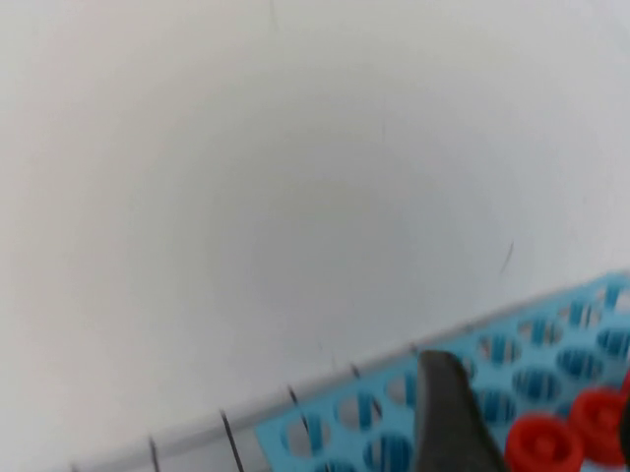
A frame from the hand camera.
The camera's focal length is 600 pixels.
**From the camera, how far is point (97, 379)?**
That's 0.396 meters.

**From the camera, how far is the red caps at (540, 445)?**
That's 0.243 meters.

**From the camera, how far is point (483, 59)?**
That's 0.363 meters.

